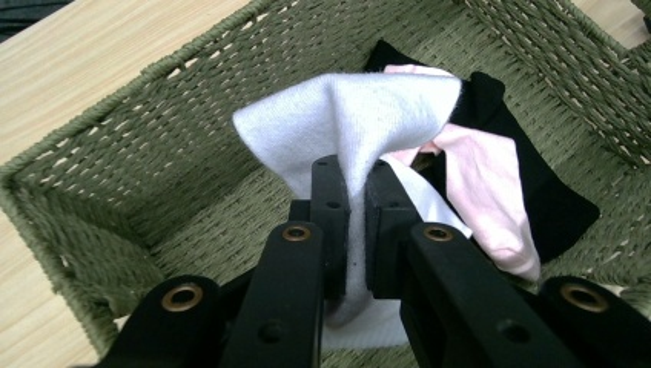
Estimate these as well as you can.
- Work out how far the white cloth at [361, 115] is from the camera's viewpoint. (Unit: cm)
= 10.9
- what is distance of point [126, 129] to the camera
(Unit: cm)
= 20.0
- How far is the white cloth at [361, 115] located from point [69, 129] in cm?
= 16.0
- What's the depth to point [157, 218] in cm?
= 27.5
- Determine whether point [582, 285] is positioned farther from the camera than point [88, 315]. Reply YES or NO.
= NO
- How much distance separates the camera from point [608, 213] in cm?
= 26.3
